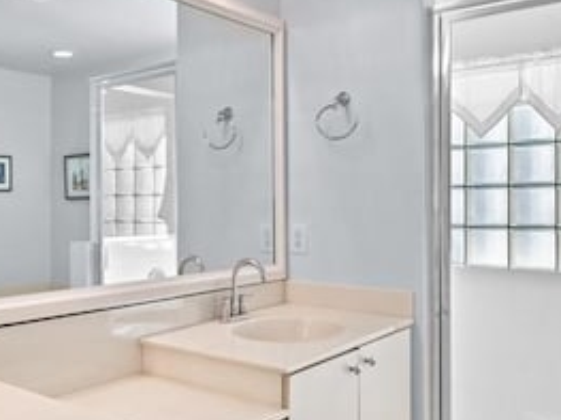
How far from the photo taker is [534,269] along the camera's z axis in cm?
279

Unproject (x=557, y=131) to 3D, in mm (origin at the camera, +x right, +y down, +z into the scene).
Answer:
(1098, -324, 2701)

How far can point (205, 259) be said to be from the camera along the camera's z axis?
228 cm

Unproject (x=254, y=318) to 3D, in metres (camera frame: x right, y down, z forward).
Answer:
(-0.11, 0.39, 2.21)

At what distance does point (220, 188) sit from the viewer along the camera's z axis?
7.78 feet

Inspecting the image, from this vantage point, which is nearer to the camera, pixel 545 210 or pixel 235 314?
pixel 235 314

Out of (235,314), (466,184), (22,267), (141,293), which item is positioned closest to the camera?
(22,267)

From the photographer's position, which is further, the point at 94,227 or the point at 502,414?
the point at 502,414

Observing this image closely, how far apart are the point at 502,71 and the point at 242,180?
1259mm

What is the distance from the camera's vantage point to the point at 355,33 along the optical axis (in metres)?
2.42

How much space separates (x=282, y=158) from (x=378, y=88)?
0.47 metres

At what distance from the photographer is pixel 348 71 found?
2432 mm

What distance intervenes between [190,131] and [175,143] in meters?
0.10

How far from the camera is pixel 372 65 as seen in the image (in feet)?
7.82

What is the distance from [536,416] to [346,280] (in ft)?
3.40

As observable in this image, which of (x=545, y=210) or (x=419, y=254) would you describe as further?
(x=545, y=210)

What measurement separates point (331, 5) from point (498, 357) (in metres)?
1.66

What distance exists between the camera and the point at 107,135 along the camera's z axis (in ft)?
6.19

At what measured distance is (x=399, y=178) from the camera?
2336mm

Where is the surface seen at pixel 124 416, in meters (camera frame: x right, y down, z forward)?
(-0.40, 0.52, 1.48)

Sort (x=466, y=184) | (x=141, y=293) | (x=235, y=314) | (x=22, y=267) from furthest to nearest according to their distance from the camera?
1. (x=466, y=184)
2. (x=235, y=314)
3. (x=141, y=293)
4. (x=22, y=267)

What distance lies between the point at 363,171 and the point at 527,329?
3.53ft

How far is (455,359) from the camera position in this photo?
259 centimetres
